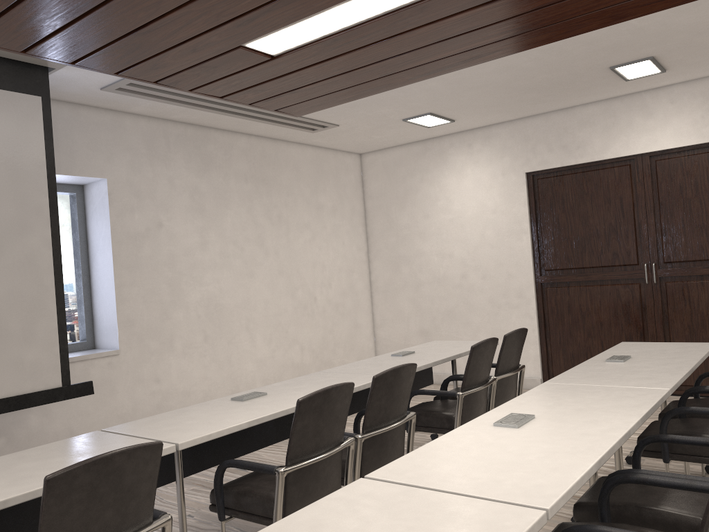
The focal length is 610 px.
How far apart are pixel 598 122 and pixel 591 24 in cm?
358

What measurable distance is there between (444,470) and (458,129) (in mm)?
5561

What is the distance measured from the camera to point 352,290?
25.0ft

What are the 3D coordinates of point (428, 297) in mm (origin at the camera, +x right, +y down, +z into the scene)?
(898, 377, 7409)

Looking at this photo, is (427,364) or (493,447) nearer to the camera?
(493,447)

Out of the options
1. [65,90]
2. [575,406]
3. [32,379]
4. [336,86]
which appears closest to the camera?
[575,406]

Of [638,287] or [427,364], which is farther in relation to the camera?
[638,287]

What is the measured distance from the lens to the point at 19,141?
3935mm

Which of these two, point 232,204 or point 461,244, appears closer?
point 232,204

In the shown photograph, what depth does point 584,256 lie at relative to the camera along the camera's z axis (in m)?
6.32

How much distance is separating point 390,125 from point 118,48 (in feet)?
13.5

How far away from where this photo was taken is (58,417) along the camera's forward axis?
183 inches

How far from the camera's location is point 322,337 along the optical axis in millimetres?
7124

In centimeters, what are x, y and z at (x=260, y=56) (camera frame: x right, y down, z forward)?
(-45, -100, 292)

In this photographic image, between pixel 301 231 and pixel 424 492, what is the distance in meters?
5.40

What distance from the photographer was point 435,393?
3739 millimetres

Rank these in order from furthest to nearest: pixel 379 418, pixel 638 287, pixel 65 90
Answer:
pixel 638 287, pixel 65 90, pixel 379 418

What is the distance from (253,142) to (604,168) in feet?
11.8

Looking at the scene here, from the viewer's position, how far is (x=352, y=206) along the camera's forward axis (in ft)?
25.4

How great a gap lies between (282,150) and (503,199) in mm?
2501

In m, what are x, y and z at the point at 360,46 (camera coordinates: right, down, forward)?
(0.03, -1.04, 2.89)

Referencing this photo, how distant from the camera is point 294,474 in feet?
8.31

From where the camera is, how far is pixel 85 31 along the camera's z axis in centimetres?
249
